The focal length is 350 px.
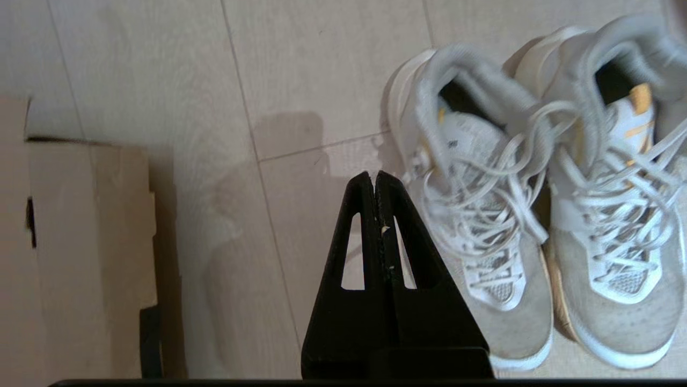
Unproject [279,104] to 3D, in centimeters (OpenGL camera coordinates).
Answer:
(-7.1, 9.6, -36.6)

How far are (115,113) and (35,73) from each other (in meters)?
0.12

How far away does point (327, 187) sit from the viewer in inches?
14.46

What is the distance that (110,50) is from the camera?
390mm

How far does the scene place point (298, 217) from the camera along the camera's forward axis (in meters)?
0.37

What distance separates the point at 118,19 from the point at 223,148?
0.627 feet

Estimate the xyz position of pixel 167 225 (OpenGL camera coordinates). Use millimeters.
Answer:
(-208, -36, -398)

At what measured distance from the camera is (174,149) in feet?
1.27

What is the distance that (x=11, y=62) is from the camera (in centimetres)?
41.0

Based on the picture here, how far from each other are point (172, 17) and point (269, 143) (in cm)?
17.7

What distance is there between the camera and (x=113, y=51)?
0.39 metres

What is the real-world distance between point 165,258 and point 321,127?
0.24 metres

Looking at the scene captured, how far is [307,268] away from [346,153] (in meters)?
0.13

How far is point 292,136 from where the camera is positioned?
0.37 metres

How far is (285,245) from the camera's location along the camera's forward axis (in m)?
0.38

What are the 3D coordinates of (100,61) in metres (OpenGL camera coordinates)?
(-0.284, 0.153, -0.393)

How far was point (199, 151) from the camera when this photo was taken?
0.38m

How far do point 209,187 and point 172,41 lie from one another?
0.17 m
